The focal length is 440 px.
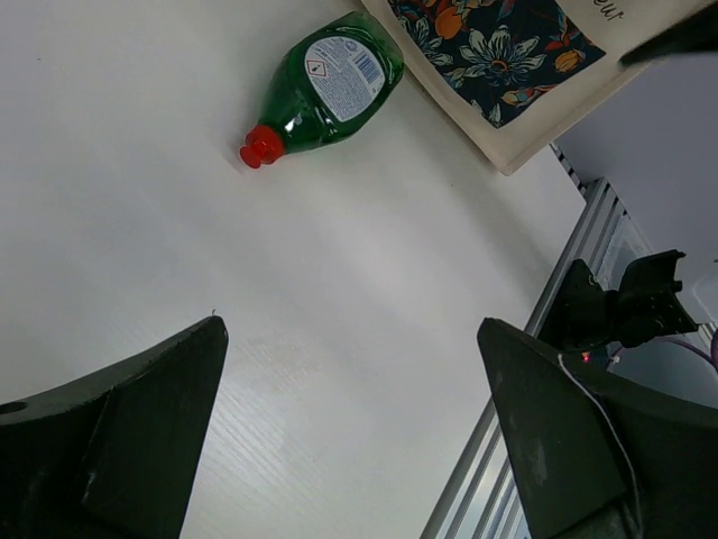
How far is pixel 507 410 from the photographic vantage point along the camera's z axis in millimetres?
123

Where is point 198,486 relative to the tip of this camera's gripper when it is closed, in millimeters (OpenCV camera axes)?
(-108, 124, 142)

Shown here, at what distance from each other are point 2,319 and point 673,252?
1.950ft

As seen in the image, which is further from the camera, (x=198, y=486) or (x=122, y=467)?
(x=198, y=486)

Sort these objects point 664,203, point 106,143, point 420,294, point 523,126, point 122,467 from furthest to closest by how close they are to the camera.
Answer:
point 664,203 → point 523,126 → point 420,294 → point 106,143 → point 122,467

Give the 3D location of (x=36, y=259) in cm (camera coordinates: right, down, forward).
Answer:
(-20.3, -0.9, 27.1)

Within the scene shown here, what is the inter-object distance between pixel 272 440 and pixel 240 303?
106 millimetres

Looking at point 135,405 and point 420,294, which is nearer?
point 135,405

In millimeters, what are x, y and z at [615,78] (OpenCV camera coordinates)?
(255, -195, 432)

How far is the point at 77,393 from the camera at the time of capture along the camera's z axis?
8.2 centimetres

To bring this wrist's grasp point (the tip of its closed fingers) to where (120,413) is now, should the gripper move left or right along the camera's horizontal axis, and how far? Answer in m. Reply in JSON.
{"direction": "left", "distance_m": 0.044}

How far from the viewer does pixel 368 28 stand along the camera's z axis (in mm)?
424

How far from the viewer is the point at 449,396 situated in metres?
0.43

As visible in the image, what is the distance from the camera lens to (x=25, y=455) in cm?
6.0

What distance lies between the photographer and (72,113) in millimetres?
302

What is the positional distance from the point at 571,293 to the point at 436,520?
1.105 feet

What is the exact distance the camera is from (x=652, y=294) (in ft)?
1.49

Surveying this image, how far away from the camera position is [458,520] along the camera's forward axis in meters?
0.41

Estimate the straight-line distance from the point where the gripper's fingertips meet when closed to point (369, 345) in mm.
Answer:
250

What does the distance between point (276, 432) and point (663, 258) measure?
1.453ft

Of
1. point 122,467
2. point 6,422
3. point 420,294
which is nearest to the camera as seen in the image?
point 6,422

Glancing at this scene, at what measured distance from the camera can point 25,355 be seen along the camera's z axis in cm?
25.7

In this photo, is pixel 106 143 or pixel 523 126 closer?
pixel 106 143

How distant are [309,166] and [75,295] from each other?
8.53 inches

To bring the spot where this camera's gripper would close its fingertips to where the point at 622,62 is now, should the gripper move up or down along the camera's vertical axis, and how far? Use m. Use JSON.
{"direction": "up", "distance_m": 0.142}

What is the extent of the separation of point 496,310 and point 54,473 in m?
0.48

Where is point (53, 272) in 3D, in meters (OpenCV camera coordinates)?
(-0.195, -0.001, 0.275)
